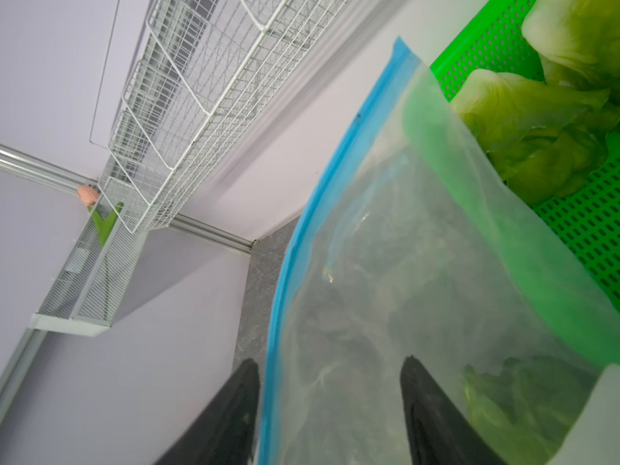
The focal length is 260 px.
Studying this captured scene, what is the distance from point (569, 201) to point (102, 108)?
27.33 inches

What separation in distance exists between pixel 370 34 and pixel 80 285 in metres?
0.681

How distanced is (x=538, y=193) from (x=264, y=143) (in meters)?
0.452

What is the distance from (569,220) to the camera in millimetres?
242

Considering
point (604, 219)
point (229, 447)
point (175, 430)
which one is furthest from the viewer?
point (175, 430)

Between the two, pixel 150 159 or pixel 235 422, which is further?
pixel 150 159

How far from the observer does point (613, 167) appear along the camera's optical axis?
226 mm

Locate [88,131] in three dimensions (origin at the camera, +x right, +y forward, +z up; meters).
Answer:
(-0.425, 0.534, 0.183)

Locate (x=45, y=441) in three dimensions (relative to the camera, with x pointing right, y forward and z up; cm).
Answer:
(-46.4, 50.8, -34.3)

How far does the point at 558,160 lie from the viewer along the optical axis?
0.221 m

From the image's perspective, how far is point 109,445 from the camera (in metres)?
0.551

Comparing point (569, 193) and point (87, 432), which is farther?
point (87, 432)

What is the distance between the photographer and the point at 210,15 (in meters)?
0.336

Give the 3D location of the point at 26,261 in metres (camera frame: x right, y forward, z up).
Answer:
(-0.565, 0.570, -0.053)

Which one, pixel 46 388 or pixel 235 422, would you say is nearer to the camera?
pixel 235 422

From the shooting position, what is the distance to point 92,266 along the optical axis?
1.915 ft

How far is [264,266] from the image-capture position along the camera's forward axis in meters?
0.736

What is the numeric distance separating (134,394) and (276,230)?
1.509 feet

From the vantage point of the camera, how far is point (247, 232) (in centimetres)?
83.3

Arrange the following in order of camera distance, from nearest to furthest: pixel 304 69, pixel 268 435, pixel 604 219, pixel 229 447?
pixel 229 447, pixel 268 435, pixel 604 219, pixel 304 69

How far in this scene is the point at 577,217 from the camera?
0.781 feet

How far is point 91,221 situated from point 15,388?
300 millimetres

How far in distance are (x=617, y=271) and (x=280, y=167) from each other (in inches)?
20.77
